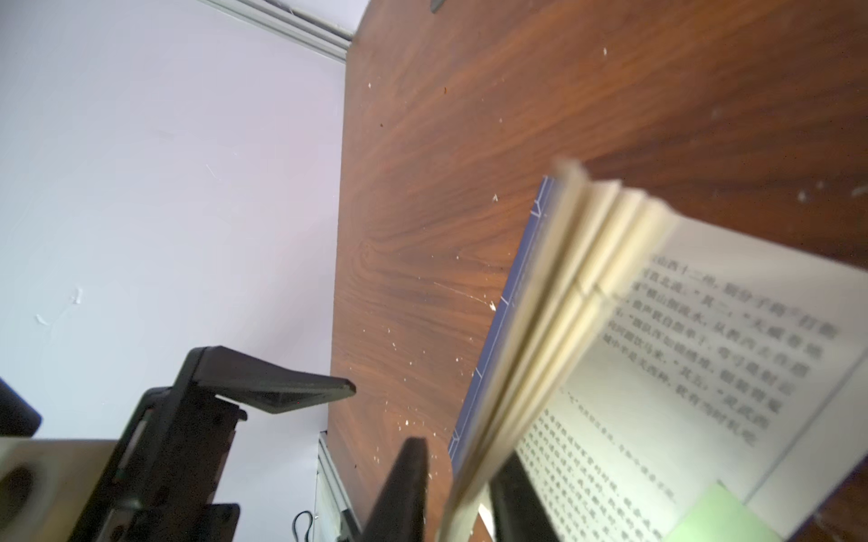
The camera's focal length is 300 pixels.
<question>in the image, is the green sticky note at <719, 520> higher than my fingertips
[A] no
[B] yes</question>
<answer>A</answer>
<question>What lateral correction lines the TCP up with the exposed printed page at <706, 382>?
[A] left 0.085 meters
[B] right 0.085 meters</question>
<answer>B</answer>
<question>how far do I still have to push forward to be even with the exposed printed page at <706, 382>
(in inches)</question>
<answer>0.6 inches</answer>
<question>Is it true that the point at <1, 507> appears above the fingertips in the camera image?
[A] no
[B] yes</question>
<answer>A</answer>
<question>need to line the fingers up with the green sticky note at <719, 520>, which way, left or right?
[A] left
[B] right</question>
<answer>B</answer>
